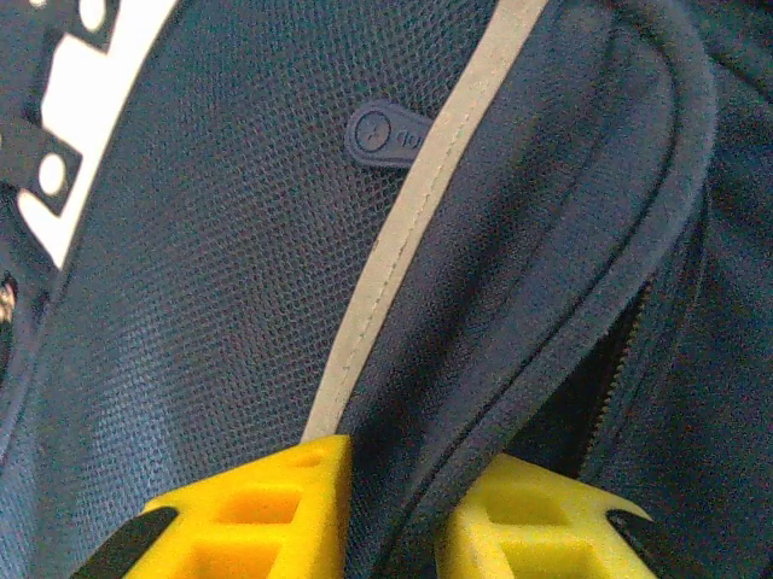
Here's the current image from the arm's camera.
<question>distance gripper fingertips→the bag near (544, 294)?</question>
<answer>Around 4.7cm to the bag near (544, 294).</answer>
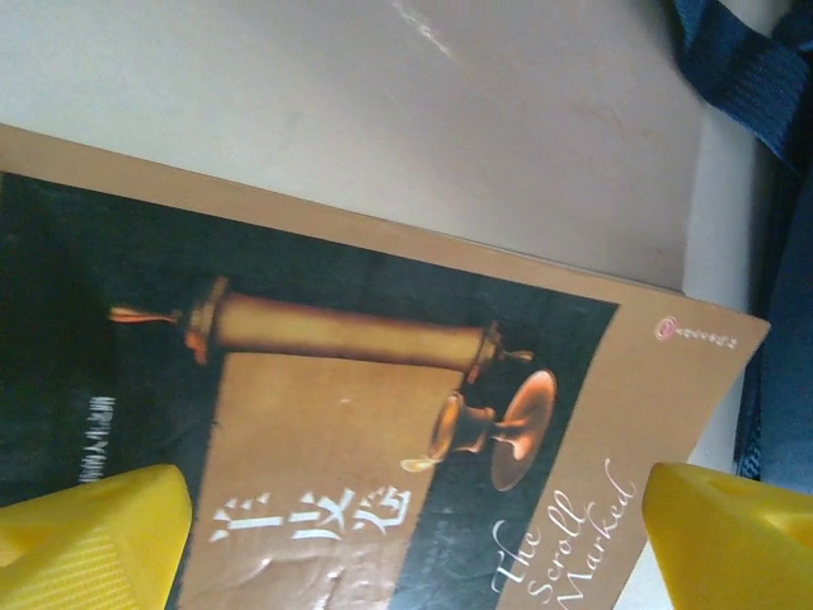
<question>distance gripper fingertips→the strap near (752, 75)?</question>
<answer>Around 17.0cm to the strap near (752, 75).</answer>
